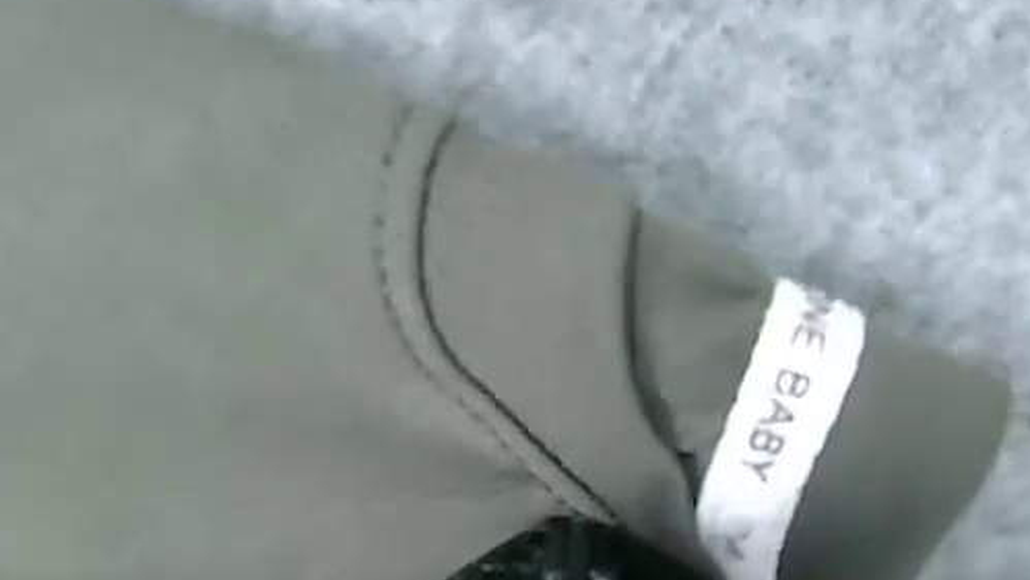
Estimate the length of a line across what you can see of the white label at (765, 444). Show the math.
True size ≈ 1.2 cm
Endpoints: (724, 430), (814, 462)
Size in the image = √((814 − 724)² + (462 − 430)²) = 96 px
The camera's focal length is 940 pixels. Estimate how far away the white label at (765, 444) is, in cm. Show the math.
Distance = focal length × true size / size in the image = 940 × 1.2 / 96 = 11.8 cm
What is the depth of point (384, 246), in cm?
10.4
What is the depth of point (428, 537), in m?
0.118
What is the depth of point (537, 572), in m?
0.116
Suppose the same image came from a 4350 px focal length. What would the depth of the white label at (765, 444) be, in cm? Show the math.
Distance = focal length × true size / size in the image = 4350 × 1.2 / 96 = 54.4 cm
